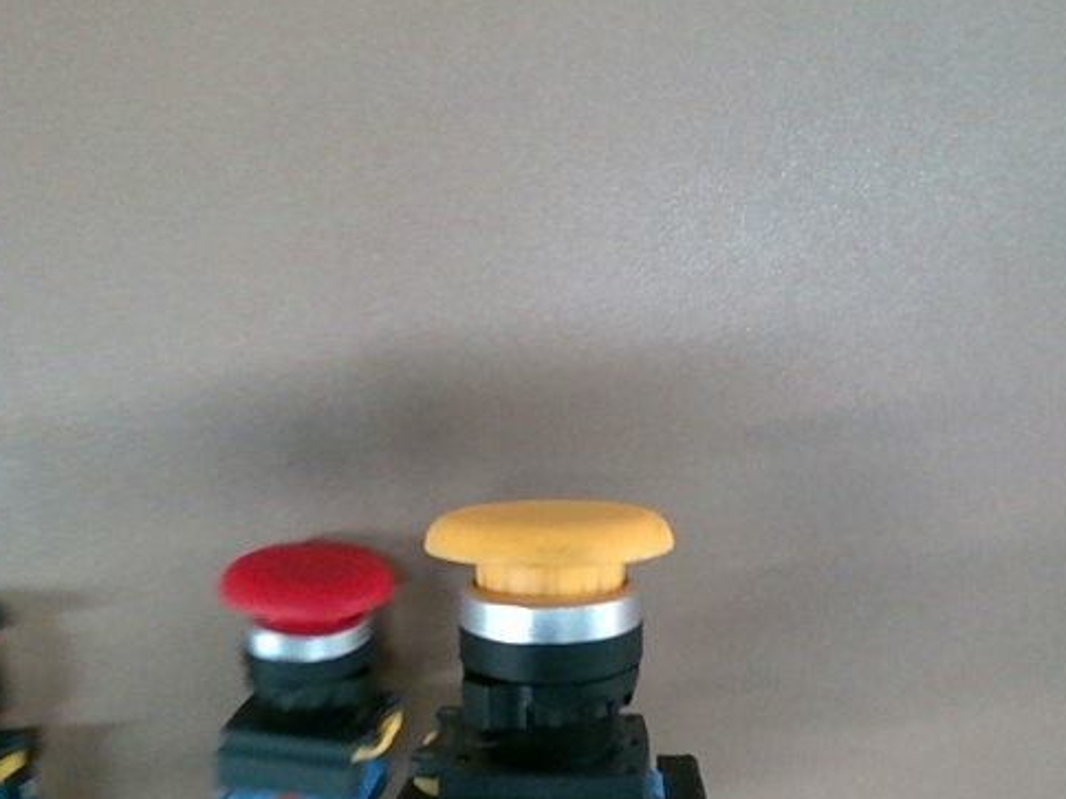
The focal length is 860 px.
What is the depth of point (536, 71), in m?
0.193
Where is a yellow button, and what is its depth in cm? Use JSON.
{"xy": [545, 551], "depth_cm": 13.0}
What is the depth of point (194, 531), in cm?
21.7
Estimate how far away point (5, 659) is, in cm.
22.5
